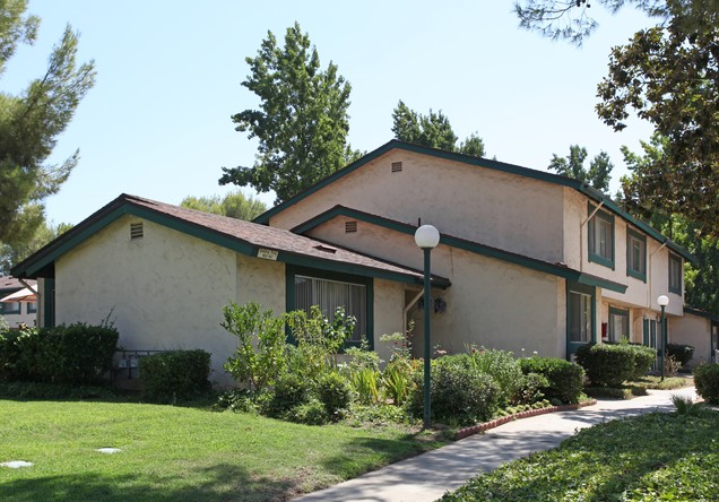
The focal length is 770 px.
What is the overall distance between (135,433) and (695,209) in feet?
40.7

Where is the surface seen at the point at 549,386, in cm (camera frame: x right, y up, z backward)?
(373, -264, -1499)

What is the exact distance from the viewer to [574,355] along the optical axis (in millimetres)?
19129

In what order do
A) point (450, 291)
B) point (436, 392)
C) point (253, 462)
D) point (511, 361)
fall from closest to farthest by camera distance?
point (253, 462) < point (436, 392) < point (511, 361) < point (450, 291)

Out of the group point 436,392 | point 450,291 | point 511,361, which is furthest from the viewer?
point 450,291

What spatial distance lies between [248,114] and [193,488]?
36880 millimetres

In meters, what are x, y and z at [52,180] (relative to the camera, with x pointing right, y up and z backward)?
(-9.21, 2.12, -22.99)

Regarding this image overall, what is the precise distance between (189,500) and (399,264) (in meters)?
13.8

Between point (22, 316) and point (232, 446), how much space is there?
1570 inches

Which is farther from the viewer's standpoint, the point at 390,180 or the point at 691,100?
the point at 390,180

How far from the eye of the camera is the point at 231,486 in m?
7.16

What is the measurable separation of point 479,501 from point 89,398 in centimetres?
923

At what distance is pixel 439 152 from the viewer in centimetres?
2157

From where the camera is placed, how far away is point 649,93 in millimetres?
14896

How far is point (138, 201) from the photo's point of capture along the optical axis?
15.4 m

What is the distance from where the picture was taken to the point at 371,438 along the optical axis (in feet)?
33.5

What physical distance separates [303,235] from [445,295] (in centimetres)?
424

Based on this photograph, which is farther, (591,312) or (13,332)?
(591,312)

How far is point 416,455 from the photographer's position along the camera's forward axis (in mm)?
9583

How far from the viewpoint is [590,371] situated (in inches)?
737

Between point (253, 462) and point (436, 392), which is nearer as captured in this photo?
point (253, 462)

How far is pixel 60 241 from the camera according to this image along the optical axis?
1610cm

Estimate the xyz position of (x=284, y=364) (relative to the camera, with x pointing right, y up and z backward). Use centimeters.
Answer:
(-125, -189, -1274)
